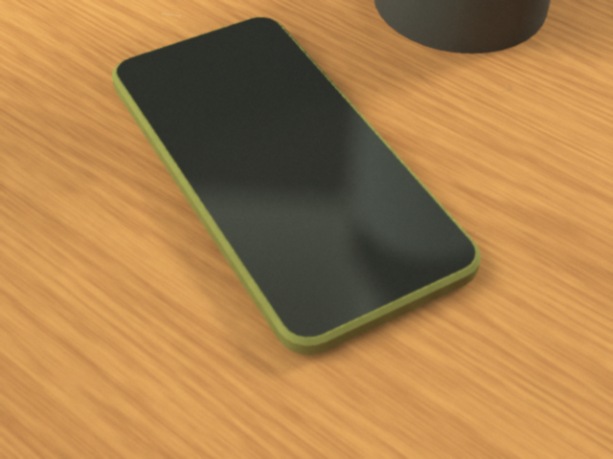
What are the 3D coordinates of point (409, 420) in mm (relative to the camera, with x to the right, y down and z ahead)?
(30, 56, 277)

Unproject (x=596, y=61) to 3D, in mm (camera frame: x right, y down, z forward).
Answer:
(119, -69, 387)

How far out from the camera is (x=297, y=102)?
1.166 ft

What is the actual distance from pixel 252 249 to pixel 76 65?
0.126 m

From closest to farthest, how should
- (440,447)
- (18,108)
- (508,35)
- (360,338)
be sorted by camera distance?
(440,447) → (360,338) → (18,108) → (508,35)

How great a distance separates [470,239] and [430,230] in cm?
1.4

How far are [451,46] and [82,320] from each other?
0.189 meters

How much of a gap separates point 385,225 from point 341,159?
1.34 inches

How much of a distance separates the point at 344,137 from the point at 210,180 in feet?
0.171

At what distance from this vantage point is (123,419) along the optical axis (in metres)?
0.276

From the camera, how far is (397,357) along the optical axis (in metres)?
0.292

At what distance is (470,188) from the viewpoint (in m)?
0.339

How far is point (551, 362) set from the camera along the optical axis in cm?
29.1

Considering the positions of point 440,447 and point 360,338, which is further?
point 360,338

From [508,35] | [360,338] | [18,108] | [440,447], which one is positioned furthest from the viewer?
[508,35]

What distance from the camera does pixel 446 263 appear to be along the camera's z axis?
306 millimetres

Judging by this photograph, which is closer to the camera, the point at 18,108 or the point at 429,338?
the point at 429,338

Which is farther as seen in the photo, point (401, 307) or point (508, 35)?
point (508, 35)

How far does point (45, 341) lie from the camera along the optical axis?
0.962ft

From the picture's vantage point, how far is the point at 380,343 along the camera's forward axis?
0.295m

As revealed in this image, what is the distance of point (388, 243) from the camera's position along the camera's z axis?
0.311 m

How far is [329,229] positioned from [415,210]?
3.1 cm

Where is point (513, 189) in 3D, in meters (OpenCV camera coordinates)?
(0.074, -0.014, 0.339)
